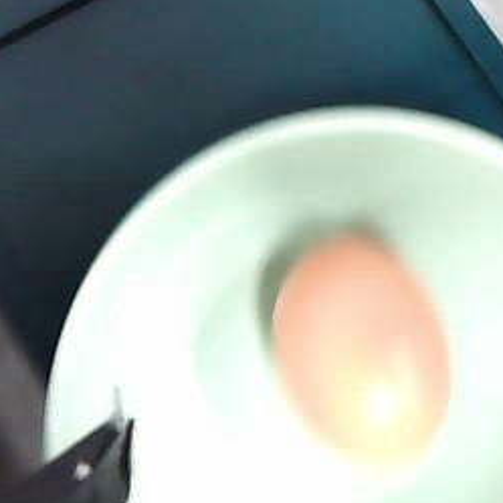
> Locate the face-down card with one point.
No face-down card in view, so I can't say.
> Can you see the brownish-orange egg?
yep
